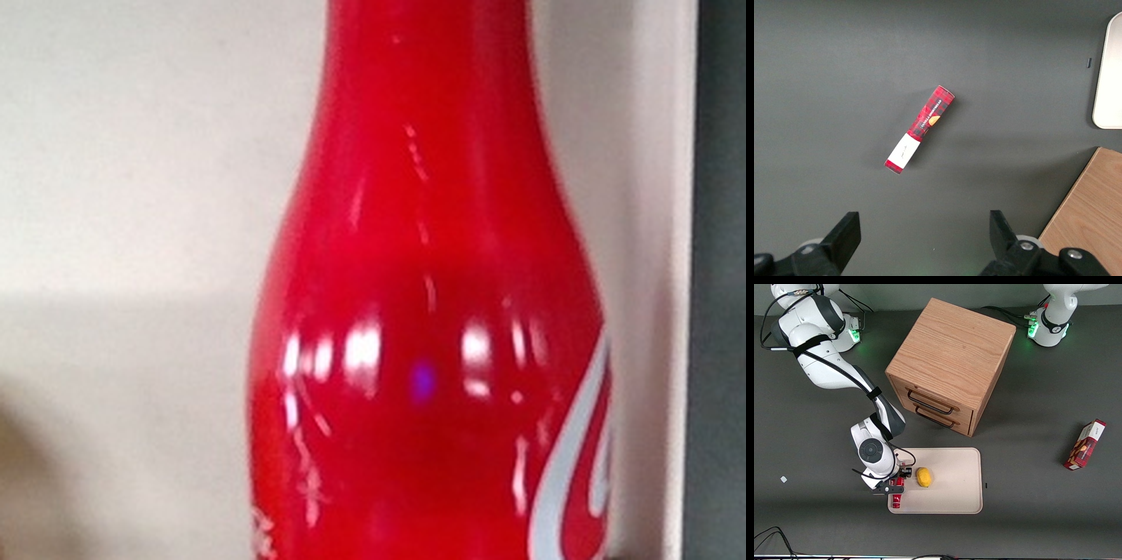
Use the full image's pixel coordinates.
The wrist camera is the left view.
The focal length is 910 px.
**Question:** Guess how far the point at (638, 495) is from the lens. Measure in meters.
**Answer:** 0.155

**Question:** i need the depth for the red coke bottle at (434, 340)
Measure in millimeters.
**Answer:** 104

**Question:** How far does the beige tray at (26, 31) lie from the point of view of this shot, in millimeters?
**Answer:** 173

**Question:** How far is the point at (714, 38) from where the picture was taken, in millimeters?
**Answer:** 156

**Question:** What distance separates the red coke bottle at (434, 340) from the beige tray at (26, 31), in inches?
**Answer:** 4.3

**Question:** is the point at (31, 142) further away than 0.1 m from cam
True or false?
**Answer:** true

